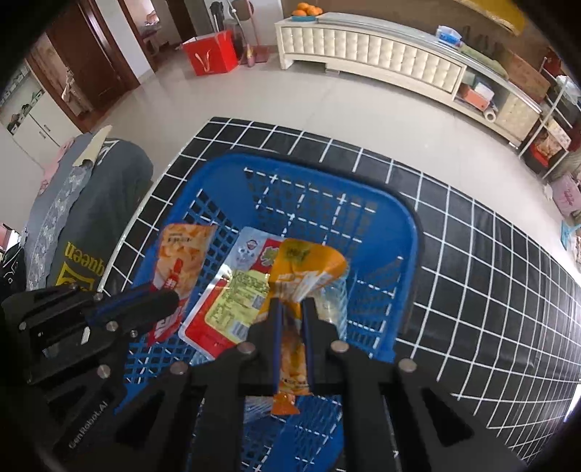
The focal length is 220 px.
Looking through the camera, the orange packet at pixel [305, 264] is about 5.1 in away.
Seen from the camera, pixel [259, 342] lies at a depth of 3.3 in.
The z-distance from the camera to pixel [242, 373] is 2.6 in.
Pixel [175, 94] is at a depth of 50.2 in.
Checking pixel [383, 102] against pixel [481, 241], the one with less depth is pixel [481, 241].
